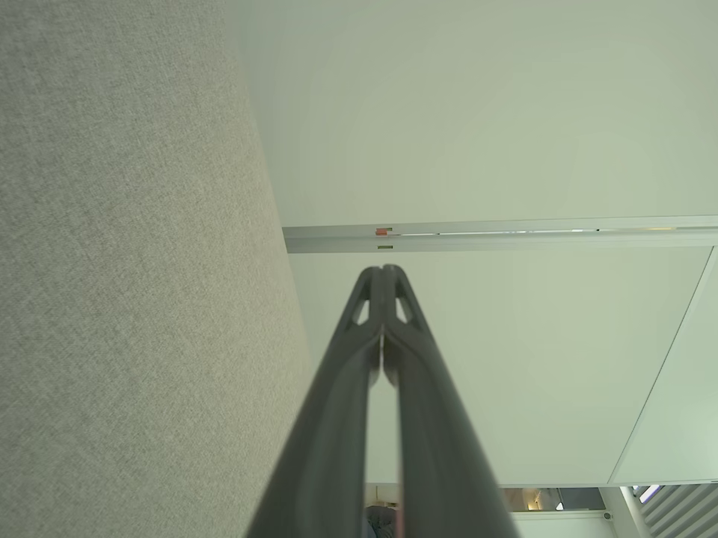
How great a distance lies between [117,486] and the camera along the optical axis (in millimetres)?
197

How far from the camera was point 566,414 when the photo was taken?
1031mm

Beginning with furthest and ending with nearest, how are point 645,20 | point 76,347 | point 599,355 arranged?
point 599,355 > point 645,20 > point 76,347

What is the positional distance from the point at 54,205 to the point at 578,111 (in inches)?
29.35

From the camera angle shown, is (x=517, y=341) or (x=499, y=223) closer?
(x=499, y=223)

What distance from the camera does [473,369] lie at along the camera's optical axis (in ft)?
3.206

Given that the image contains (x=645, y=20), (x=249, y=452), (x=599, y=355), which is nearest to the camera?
(x=249, y=452)

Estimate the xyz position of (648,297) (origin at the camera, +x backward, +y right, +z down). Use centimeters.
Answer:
(-79.9, 66.2, 6.6)

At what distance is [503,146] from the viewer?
67.2 cm

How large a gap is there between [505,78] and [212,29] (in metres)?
0.515

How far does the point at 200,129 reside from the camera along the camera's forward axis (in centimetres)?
27.0

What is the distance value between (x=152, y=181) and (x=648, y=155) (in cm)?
80.4

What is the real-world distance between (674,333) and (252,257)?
1.008 metres

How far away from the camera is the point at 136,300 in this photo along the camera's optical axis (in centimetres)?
20.7

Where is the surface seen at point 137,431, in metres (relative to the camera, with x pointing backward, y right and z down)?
(-0.209, -0.126, 0.093)

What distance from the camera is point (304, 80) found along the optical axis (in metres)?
0.644

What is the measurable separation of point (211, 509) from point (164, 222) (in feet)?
0.729

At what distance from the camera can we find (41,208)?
0.502 ft

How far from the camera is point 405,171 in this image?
0.720 metres

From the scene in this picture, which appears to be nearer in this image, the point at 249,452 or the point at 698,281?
the point at 249,452

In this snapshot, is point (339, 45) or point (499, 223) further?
point (499, 223)

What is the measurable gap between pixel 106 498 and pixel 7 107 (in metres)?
0.190

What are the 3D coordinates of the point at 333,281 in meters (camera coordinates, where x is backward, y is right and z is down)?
(-0.881, -0.061, 0.029)
